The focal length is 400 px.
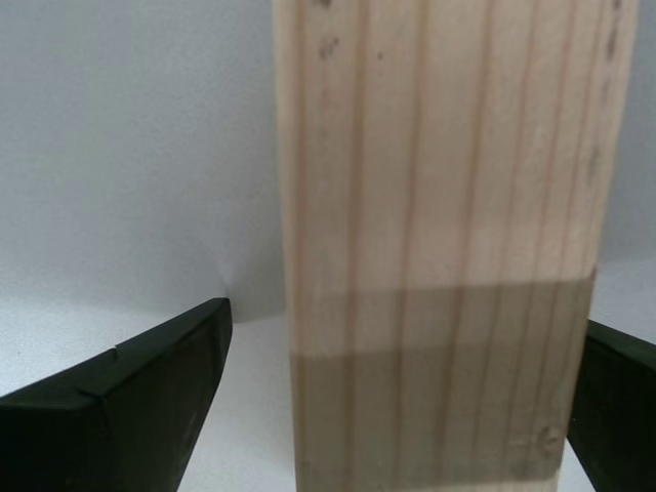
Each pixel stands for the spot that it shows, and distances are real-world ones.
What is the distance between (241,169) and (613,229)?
107 mm

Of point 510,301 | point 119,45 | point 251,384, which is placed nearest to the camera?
point 510,301

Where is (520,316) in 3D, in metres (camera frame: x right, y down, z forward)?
(0.028, 0.010, 0.061)

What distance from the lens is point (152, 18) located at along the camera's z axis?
0.10 meters

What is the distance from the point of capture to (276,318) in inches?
4.73

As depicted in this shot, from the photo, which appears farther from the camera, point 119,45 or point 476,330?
point 119,45

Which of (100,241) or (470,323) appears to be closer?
(470,323)

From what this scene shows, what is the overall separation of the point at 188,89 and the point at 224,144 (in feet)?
0.05

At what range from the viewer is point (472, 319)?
6.1cm

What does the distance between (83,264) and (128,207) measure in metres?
0.02

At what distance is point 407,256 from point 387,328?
0.01 m

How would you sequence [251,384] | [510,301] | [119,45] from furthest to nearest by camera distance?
[251,384] → [119,45] → [510,301]

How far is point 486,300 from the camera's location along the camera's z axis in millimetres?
60

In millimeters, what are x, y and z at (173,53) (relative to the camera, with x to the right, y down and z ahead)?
(-41, -49, 100)

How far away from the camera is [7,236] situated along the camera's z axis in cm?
11.3

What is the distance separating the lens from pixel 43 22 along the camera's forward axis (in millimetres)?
98

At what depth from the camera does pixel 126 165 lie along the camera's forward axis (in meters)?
0.11

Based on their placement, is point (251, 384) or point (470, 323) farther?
point (251, 384)

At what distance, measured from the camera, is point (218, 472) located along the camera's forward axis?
0.450 feet

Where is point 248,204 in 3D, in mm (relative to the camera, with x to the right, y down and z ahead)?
(-24, -12, 111)

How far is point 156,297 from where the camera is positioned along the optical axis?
119mm
